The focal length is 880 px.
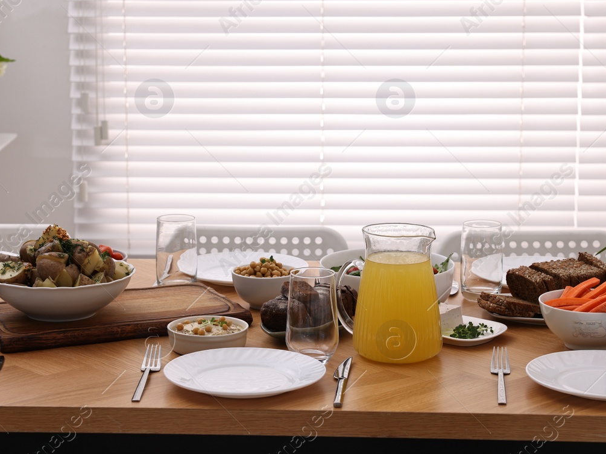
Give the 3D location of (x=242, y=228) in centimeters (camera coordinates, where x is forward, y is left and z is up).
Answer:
(212, 15, 0)

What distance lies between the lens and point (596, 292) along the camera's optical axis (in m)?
1.42

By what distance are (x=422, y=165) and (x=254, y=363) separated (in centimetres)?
183

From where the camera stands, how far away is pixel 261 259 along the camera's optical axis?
161 centimetres

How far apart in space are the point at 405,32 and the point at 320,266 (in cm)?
140

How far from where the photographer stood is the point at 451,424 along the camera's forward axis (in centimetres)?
112

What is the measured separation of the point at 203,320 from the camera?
1.38 metres

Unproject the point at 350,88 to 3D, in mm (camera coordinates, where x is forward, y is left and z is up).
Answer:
(2934, -156, 462)

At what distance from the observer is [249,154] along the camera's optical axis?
9.73 ft

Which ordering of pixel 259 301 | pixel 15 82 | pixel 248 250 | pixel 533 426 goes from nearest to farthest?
pixel 533 426
pixel 259 301
pixel 248 250
pixel 15 82

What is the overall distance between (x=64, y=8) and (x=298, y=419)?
84.0 inches

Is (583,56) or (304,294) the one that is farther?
(583,56)

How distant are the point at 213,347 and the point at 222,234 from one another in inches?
32.8

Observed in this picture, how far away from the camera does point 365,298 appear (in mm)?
1326

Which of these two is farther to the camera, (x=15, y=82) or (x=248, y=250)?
(x=15, y=82)

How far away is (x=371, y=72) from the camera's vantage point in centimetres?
293

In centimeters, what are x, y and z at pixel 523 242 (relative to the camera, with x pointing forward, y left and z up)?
(264, -66, -5)

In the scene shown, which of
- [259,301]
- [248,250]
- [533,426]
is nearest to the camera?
[533,426]

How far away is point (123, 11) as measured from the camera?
2.88 meters

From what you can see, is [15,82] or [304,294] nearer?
[304,294]

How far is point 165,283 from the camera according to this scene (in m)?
1.68

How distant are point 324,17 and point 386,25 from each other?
0.21 m

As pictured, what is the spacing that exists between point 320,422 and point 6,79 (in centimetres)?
216
